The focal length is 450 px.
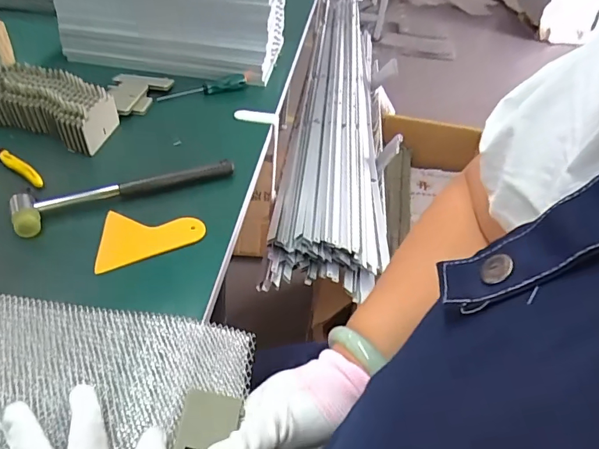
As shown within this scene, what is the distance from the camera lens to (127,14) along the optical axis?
66.8 centimetres

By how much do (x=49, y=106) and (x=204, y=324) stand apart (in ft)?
1.161

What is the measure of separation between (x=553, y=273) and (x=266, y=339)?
43.19 inches

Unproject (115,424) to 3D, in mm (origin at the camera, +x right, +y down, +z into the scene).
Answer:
(-127, 138, 298)

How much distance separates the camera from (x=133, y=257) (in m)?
0.407

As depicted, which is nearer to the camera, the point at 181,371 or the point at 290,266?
the point at 181,371

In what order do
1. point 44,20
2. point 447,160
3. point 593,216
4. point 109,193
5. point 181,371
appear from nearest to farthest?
point 593,216, point 181,371, point 109,193, point 44,20, point 447,160

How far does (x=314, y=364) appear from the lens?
0.339m

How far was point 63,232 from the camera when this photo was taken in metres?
0.457

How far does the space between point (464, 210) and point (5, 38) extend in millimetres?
693

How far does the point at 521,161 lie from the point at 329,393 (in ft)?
0.621

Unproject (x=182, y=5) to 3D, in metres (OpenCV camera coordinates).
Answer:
(-0.171, -0.320, 0.641)

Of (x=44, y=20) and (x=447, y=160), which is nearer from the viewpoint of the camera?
(x=44, y=20)

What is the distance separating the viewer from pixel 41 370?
0.323 m

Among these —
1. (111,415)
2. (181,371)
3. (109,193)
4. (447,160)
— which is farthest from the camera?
(447,160)

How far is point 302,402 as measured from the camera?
305 millimetres

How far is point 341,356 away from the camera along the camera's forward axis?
1.100ft

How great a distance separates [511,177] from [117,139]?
505 mm

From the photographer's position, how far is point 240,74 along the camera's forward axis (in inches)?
26.96

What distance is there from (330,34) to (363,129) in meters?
0.285

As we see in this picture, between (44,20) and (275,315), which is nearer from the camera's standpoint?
(44,20)

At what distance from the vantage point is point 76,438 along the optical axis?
269mm

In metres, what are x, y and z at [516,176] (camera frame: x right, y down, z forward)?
(0.120, -0.027, 0.262)
